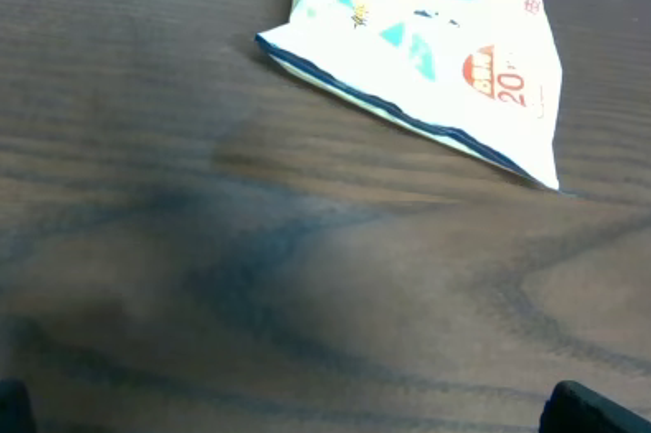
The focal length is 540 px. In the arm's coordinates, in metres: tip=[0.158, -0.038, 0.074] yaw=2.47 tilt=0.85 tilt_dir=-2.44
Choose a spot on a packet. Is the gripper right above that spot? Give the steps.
Packet: at (414, 33)
Where the gripper would land: (222, 418)
Error right in the picture ≈ 0.064 m
Error up in the picture ≈ 0.141 m
Picture right, in the arm's axes = (cos(yaw), sin(yaw)) = (cos(2.47), sin(2.47)) = (-0.783, 0.622)
Picture up, in the arm's axes = (-sin(yaw), cos(yaw)) = (-0.622, -0.783)
Move = error right × picture right + error up × picture up = 0.064 × (-0.783, 0.622) + 0.141 × (-0.622, -0.783) = (-0.138, -0.071) m
Goal = tip + move = (0.158, -0.038) + (-0.138, -0.071) = (0.020, -0.109) m
Distance to move = √((-0.138)² + (-0.071)²) = 0.155 m
Lined up (within 0.02 m)? 0.155 ≥ 0.02, so no
